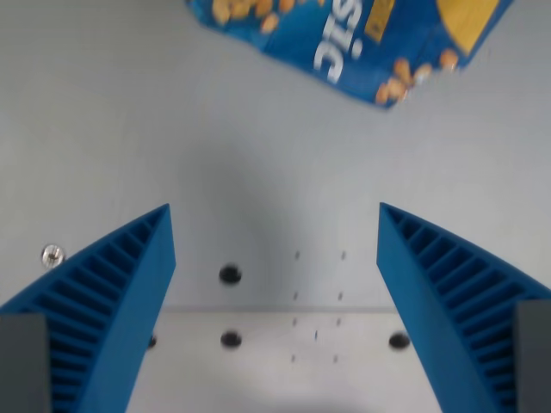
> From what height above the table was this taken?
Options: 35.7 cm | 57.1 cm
35.7 cm
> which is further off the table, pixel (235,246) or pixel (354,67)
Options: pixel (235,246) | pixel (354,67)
pixel (354,67)
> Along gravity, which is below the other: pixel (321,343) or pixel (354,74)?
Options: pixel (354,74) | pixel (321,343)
pixel (321,343)
